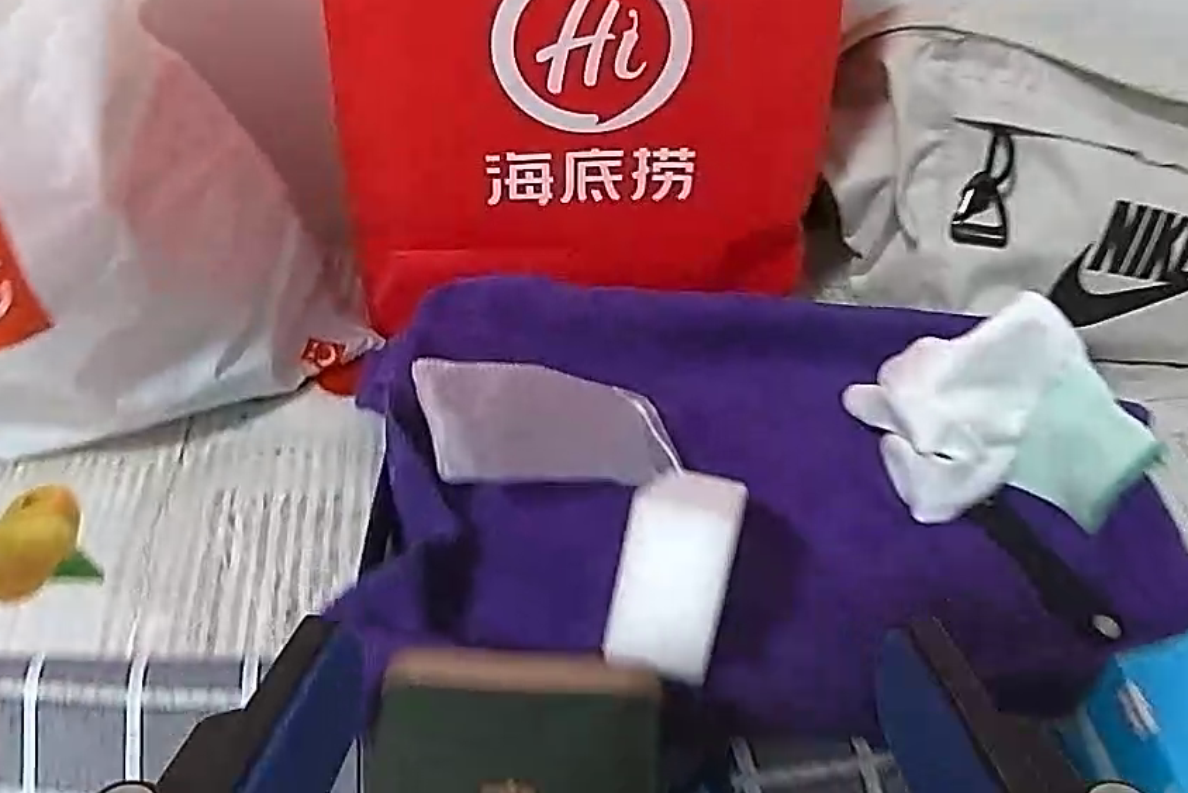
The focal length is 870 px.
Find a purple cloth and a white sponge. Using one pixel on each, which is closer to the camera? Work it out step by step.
Purple cloth: pixel (817, 538), depth ≈ 34.6 cm
White sponge: pixel (676, 576), depth ≈ 24.0 cm
Comparison: 24.0 < 34.6
Closer to the camera: white sponge
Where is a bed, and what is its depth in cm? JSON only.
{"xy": [185, 511], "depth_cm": 34.2}
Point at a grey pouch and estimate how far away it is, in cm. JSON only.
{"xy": [1073, 214], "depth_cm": 40.8}
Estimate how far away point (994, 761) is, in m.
0.08
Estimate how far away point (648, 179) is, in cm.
39.3
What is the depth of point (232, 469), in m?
0.36
